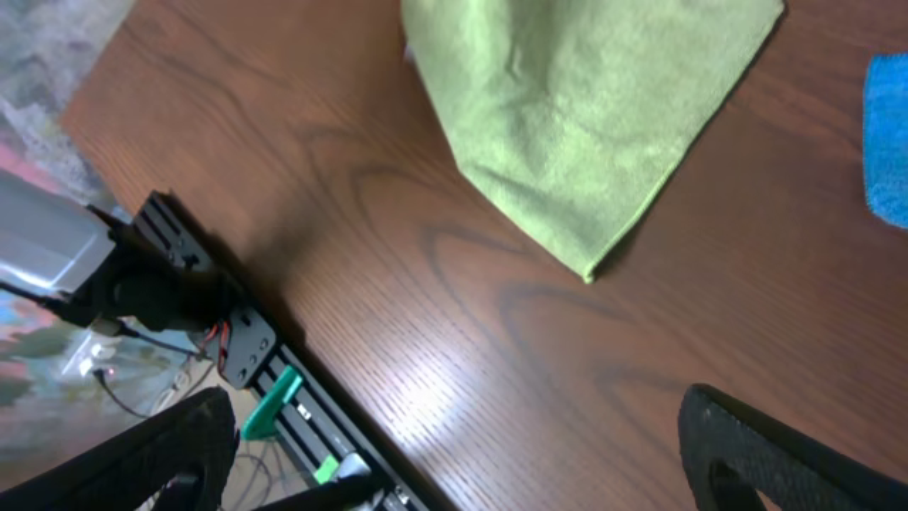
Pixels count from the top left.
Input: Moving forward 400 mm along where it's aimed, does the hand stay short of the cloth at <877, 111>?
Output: no
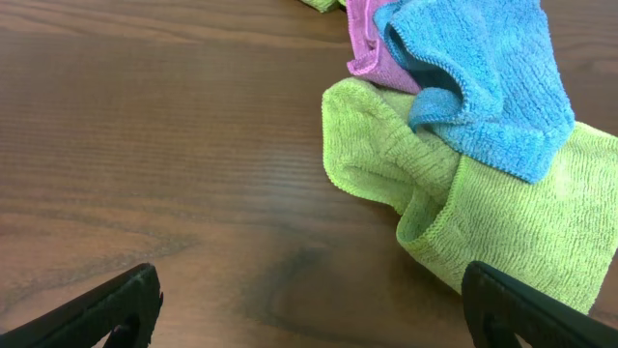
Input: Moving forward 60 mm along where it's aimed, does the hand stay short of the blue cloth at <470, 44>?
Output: yes
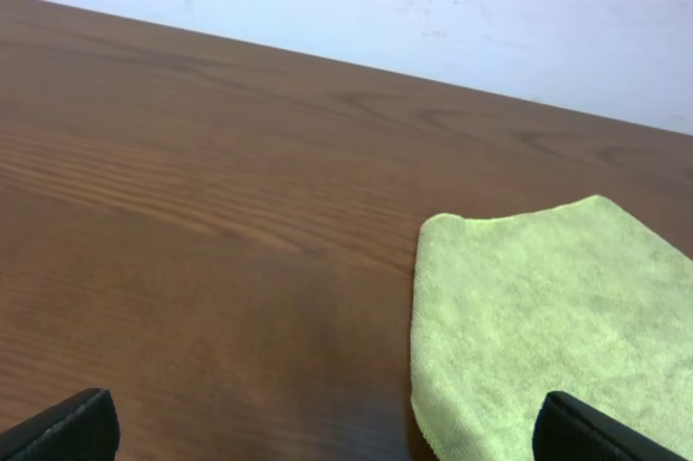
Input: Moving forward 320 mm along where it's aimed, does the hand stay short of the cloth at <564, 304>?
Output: no
